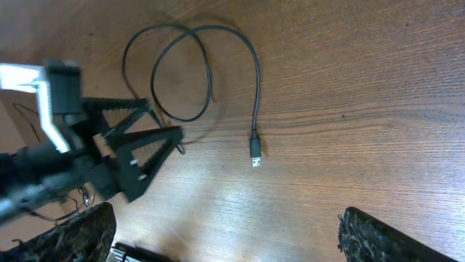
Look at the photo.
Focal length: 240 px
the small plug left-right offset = right 33 millimetres
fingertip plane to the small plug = 204 millimetres
